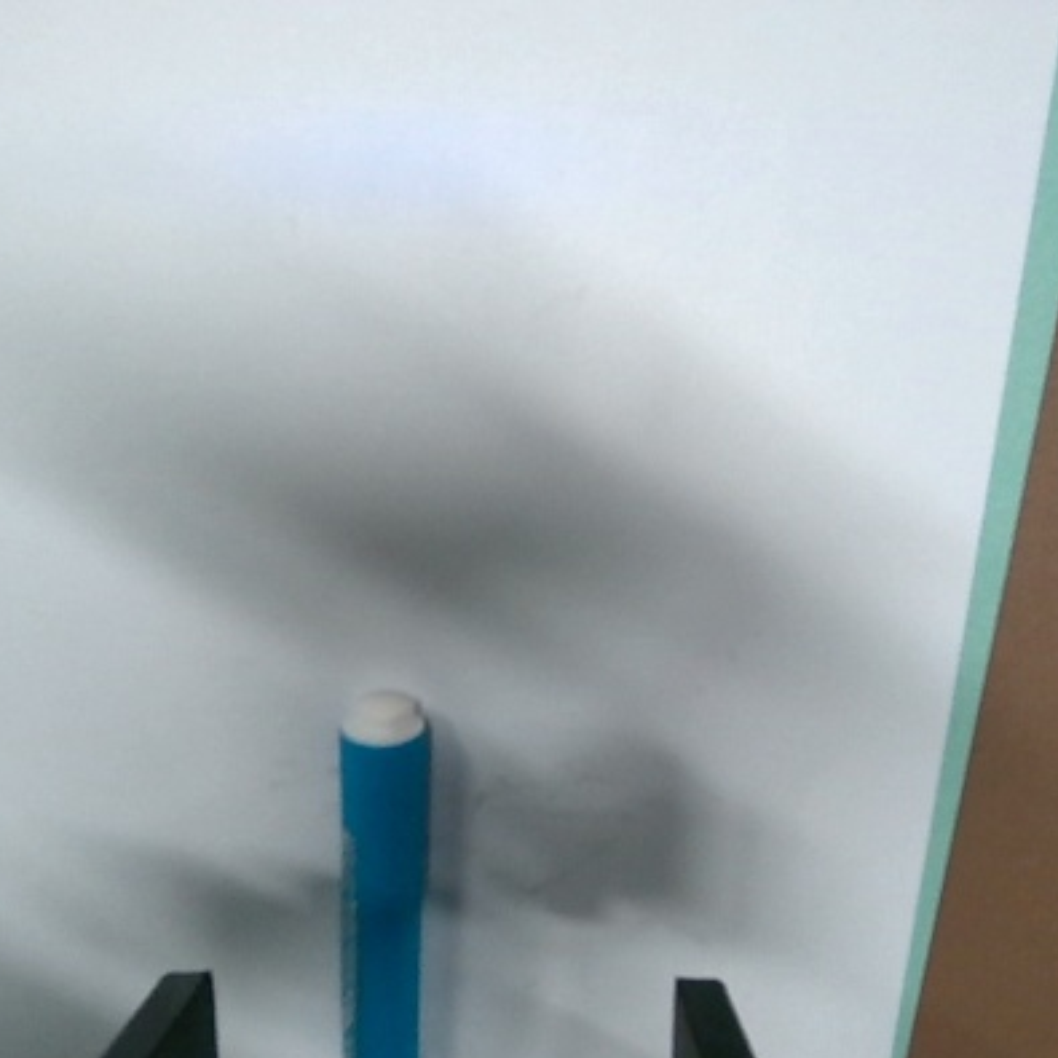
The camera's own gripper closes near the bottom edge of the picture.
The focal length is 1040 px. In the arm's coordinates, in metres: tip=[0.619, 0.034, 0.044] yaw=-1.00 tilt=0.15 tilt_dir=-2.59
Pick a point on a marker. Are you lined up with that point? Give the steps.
Marker: at (384, 938)
Spot straight below the gripper: (464, 885)
Offset right in the image ≈ -0.015 m
Offset up in the image ≈ -0.006 m
Image right, in the arm's axes = (cos(yaw), sin(yaw)) = (cos(-1.00), sin(-1.00)) = (0.540, -0.841)
Image up, in the arm's axes = (-sin(yaw), cos(yaw)) = (0.841, 0.540)
Move = offset right × image right + offset up × image up = -0.015 × (0.540, -0.841) + (-0.006) × (0.841, 0.540) = (-0.013, 0.009) m
Target = tip + move = (0.619, 0.034) + (-0.013, 0.009) = (0.606, 0.043) m
Length of the move = √((-0.013)² + 0.009²) = 0.016 m
Lined up (within 0.02 m)? 0.016 < 0.02, so yes
